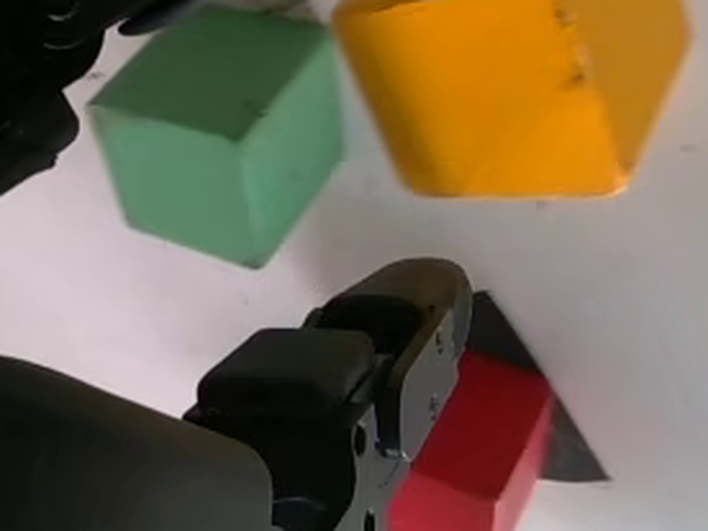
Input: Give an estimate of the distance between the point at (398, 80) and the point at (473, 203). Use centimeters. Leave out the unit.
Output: 9.0
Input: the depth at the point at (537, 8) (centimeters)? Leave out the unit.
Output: 17.4
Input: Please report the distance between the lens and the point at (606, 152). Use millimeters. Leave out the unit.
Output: 190
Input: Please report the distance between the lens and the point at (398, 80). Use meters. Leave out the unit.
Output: 0.199
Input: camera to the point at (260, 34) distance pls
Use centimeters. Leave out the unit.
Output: 26.2
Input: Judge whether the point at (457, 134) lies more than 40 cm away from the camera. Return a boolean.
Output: false
